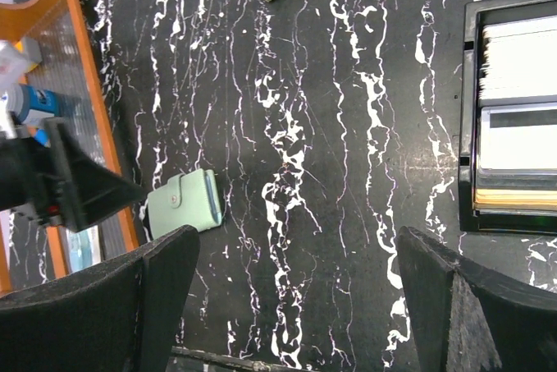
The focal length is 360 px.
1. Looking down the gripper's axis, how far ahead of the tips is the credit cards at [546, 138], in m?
0.131 m
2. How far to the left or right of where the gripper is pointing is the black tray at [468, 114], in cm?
12.7 cm to the right
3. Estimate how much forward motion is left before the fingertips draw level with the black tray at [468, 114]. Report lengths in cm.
13.3 cm
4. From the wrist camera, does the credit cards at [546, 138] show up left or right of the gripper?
right
